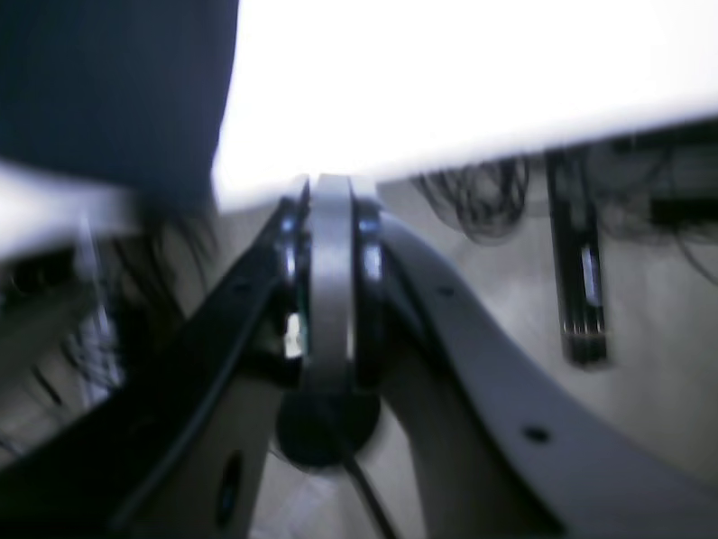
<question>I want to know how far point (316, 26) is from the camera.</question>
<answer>The distance between the lens and point (316, 26) is 14 cm.</answer>
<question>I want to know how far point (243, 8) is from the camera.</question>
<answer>The distance between the lens and point (243, 8) is 14 cm.</answer>
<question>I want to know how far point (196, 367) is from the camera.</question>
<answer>The distance between the lens and point (196, 367) is 7 cm.</answer>
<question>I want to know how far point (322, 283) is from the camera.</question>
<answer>The distance between the lens and point (322, 283) is 9 cm.</answer>
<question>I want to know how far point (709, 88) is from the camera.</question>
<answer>The distance between the lens and point (709, 88) is 18 cm.</answer>
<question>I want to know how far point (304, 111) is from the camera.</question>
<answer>The distance between the lens and point (304, 111) is 14 cm.</answer>
